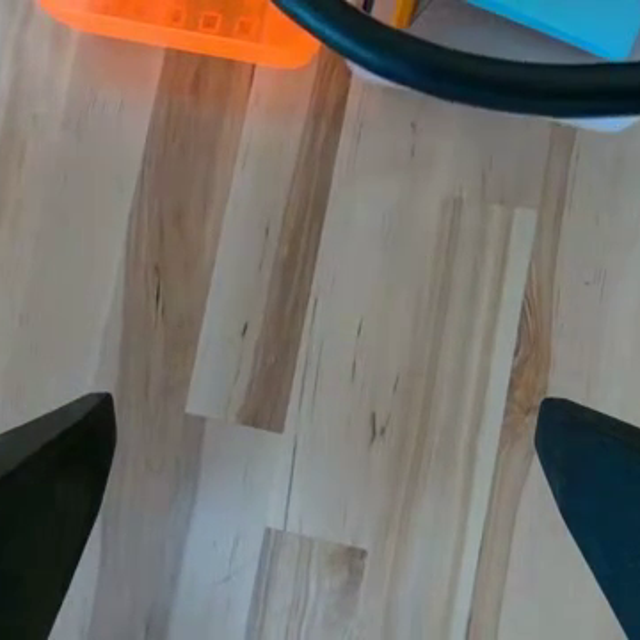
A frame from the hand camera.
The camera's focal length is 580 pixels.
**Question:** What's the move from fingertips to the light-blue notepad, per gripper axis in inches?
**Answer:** right by 4.5in; up by 3.6in; forward by 6.4in

